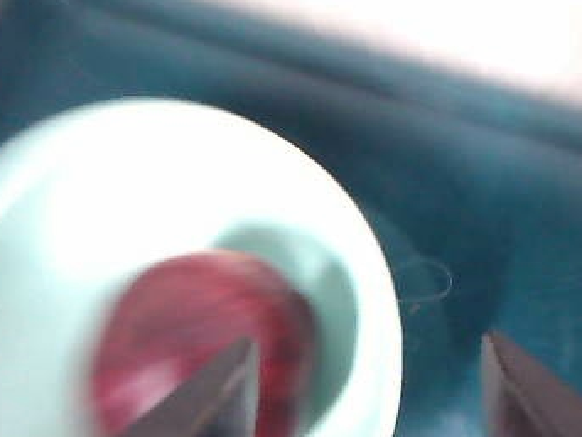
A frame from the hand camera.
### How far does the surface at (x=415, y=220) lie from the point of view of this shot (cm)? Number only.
22.3

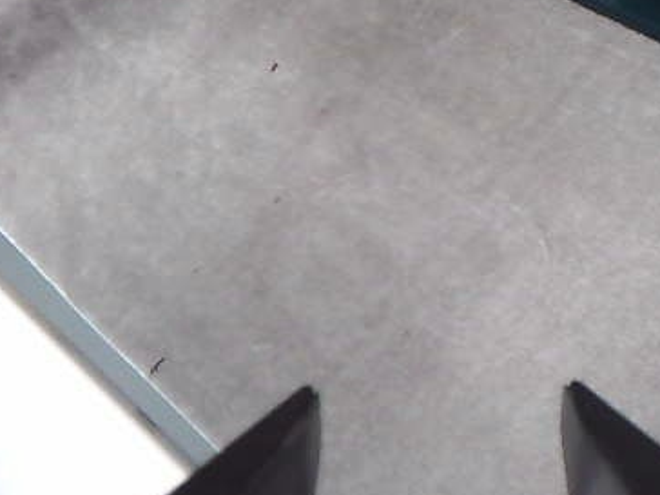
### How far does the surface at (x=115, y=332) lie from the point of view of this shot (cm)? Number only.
39.6

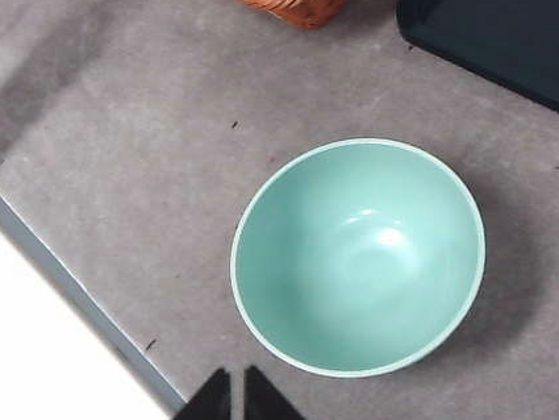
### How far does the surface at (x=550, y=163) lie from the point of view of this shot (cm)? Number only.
32.6

